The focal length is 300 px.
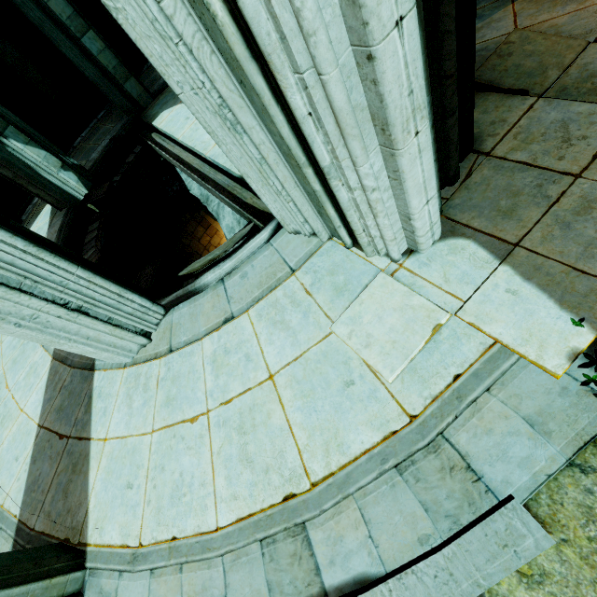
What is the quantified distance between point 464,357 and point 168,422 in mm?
3218

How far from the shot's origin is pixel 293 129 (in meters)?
2.18

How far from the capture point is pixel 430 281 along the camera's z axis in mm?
2793

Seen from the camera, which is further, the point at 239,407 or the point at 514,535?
the point at 239,407

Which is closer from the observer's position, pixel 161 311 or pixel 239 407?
pixel 239 407

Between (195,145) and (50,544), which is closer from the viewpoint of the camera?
(50,544)

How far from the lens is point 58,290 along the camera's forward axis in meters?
3.28

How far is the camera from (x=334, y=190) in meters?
2.39

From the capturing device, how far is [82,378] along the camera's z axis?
4648 millimetres

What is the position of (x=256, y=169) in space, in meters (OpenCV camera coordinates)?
(-0.41, -1.25, 2.88)

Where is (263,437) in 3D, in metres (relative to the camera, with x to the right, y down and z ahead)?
(-0.34, 1.34, 2.89)

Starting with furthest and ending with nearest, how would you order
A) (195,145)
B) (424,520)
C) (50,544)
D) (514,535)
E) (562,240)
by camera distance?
(195,145)
(50,544)
(562,240)
(424,520)
(514,535)

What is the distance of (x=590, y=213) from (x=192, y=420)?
420cm

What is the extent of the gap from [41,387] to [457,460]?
20.5 ft

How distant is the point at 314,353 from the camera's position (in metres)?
3.02

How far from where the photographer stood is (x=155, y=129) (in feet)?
28.0

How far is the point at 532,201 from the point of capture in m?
2.67

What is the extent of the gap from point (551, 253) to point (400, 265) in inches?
46.3

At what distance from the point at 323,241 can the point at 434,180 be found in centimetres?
147

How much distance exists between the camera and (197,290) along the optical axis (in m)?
4.27

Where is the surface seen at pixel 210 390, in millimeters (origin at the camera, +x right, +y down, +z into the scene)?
(-1011, 1053, 3422)

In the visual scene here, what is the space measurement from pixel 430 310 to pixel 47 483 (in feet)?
17.4

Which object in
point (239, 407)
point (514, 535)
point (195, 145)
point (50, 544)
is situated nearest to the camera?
point (514, 535)
